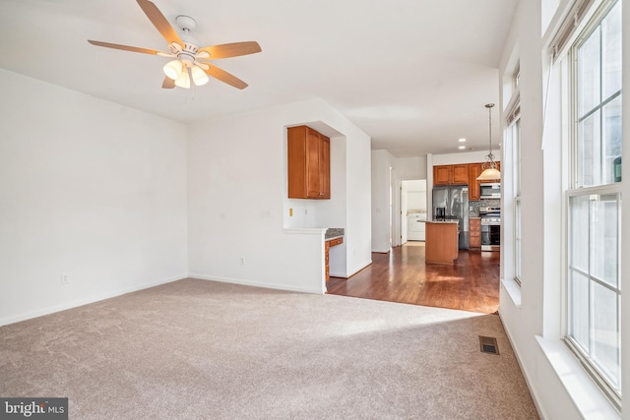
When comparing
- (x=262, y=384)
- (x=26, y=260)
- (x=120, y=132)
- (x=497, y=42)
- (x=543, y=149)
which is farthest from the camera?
(x=120, y=132)

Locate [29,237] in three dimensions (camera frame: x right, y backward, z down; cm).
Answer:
(-313, -330, 30)

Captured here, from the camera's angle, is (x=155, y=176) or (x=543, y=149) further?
(x=155, y=176)

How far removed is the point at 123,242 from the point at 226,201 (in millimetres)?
1532

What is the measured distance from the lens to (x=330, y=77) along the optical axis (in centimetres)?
343

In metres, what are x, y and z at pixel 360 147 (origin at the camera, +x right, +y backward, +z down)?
(0.88, -5.80, -1.21)

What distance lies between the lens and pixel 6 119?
314 centimetres

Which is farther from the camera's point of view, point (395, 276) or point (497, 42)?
point (395, 276)

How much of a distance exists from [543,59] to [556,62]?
0.32 feet

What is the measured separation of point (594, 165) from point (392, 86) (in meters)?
2.71

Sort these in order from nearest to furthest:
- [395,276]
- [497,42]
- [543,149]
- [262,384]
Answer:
[543,149]
[262,384]
[497,42]
[395,276]

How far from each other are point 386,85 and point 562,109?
238cm

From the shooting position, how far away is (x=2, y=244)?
10.2ft

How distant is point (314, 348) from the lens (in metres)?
2.49

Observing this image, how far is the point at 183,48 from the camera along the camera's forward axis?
233 cm

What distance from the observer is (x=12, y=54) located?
112 inches

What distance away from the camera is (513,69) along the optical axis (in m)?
2.71

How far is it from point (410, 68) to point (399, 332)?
2695 millimetres

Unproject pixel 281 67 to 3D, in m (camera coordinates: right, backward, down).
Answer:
(-0.36, -3.16, -1.50)

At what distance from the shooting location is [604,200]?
4.06ft

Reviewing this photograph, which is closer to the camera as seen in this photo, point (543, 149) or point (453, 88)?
point (543, 149)

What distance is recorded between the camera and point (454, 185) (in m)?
8.15

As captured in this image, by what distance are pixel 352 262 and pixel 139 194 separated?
3.53 m
